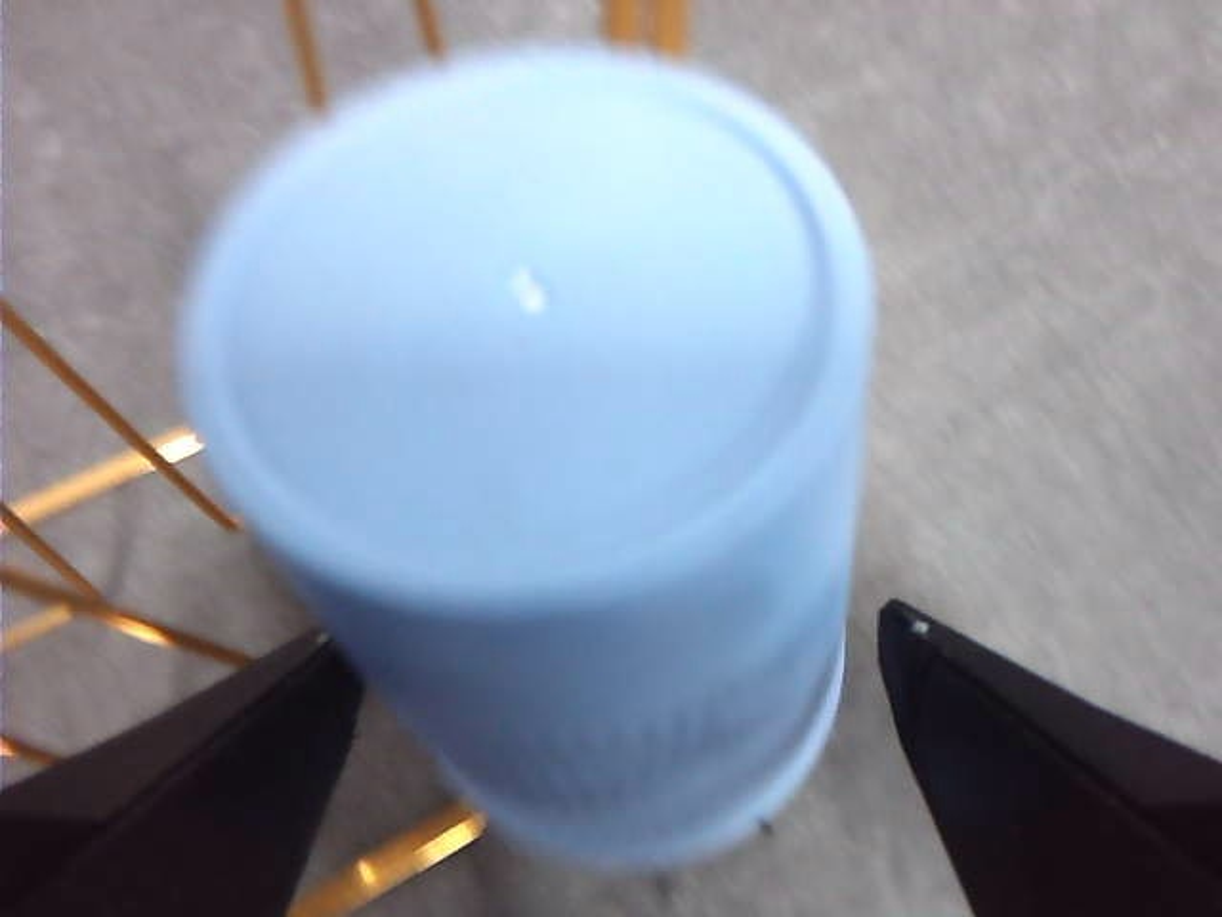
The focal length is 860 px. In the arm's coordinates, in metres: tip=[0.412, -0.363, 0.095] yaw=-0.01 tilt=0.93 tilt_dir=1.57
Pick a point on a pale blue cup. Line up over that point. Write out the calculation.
Pale blue cup: pixel (527, 323)
Going straight down, the gripper lands at: (624, 634)
Error right in the picture ≈ -0.009 m
Error up in the picture ≈ 0.009 m
Picture right, in the arm's axes = (cos(yaw), sin(yaw)) = (cos(-0.01), sin(-0.01)) = (1.000, -0.010)
Picture up, in the arm's axes = (-sin(yaw), cos(yaw)) = (0.010, 1.000)
Move = error right × picture right + error up × picture up = -0.009 × (1.000, -0.010) + 0.009 × (0.010, 1.000) = (-0.009, 0.009) m
Target = tip + move = (0.412, -0.363) + (-0.009, 0.009) = (0.403, -0.354) m
Distance to move = √((-0.009)² + 0.009²) = 0.013 m
Already lined up (within 0.02 m)? 0.013 < 0.02, so yes
